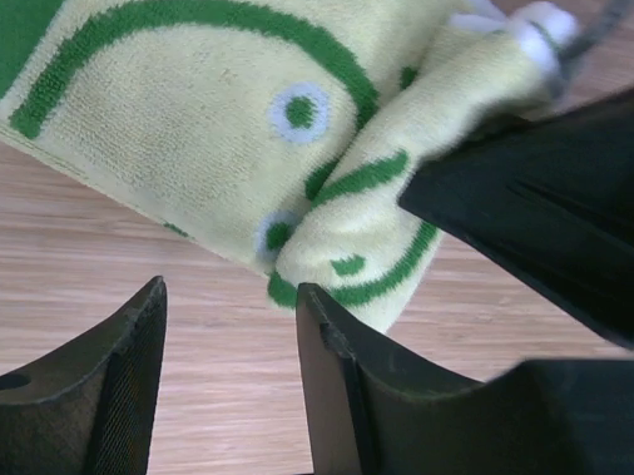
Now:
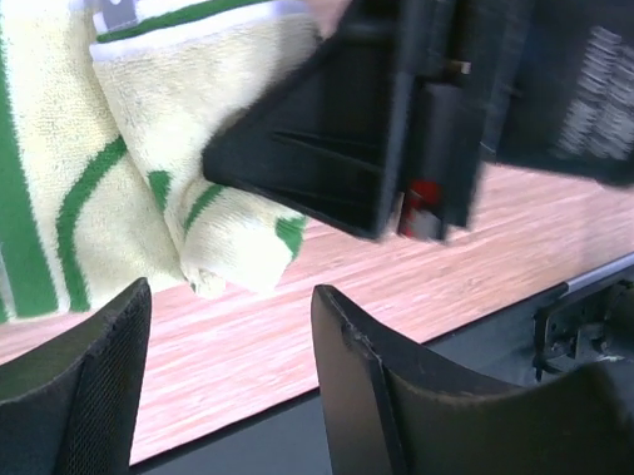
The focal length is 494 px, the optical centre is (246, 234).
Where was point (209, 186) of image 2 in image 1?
moved
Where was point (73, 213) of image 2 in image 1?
moved
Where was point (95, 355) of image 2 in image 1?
on the gripper
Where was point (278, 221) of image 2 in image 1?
moved
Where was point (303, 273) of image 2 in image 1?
hidden
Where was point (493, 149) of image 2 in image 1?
moved
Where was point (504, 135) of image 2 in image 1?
moved
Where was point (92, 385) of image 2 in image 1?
on the gripper
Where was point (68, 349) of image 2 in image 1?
on the gripper
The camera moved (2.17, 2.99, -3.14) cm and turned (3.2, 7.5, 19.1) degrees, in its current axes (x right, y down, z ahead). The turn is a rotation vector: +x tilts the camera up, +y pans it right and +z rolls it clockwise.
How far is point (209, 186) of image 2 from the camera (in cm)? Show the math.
Match in image 1: it moved, so can't triangulate
Estimated depth ≈ 19.4 cm
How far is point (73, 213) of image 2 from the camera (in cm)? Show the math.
Match in image 1: it moved, so can't triangulate
Estimated depth ≈ 19.6 cm
